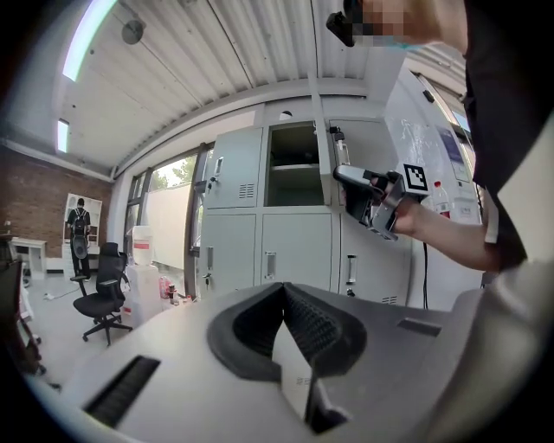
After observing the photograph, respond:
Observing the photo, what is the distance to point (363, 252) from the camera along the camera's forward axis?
16.38 inches

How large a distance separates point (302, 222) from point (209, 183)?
1.503 feet

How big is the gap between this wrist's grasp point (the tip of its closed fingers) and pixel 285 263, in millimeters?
382

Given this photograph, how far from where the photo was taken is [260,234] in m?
0.513

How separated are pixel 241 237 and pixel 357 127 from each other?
0.722 m

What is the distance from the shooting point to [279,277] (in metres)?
0.475

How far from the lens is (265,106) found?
3.794 feet

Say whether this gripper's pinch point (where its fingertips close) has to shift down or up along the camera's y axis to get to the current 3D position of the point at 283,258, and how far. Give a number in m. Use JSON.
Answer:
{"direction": "down", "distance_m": 0.090}

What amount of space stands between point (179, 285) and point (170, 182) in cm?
163.4

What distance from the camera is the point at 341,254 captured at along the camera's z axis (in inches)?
17.10

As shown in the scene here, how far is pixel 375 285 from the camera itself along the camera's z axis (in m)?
0.387

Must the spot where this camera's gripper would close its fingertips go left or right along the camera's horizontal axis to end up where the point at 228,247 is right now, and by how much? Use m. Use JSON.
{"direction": "left", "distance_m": 0.231}

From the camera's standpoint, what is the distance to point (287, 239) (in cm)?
48.6

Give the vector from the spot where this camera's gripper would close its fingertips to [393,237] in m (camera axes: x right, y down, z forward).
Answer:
(0.212, -0.020, 0.096)

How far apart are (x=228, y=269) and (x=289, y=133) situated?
702mm

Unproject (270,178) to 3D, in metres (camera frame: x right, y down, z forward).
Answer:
(-0.042, -0.187, 0.571)

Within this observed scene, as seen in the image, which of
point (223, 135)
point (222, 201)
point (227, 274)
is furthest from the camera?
point (223, 135)

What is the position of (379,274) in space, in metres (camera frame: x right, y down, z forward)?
(0.363, 0.199, 0.389)

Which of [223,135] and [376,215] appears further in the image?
[223,135]

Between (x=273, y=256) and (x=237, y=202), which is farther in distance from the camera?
(x=237, y=202)

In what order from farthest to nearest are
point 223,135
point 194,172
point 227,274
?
point 194,172 → point 223,135 → point 227,274

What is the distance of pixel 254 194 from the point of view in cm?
54.1

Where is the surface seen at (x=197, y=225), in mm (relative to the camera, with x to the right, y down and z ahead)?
(-1058, 67, 1531)

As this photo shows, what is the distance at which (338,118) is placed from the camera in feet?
1.643

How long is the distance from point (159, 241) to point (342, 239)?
8.213ft

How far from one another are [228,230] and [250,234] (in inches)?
4.18
